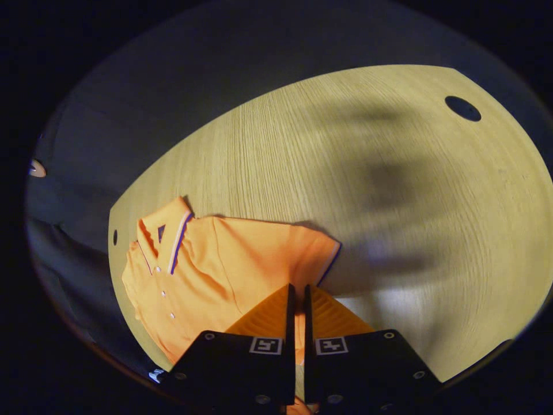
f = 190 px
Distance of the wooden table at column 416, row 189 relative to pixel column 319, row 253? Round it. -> 4 inches
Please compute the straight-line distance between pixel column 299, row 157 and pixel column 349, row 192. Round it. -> 3 inches
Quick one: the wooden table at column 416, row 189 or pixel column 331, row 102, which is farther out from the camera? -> pixel column 331, row 102
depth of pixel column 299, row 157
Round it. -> 7 inches
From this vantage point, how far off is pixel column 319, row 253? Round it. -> 6 inches
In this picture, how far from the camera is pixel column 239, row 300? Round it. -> 7 inches
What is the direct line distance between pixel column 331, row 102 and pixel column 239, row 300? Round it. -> 11 inches
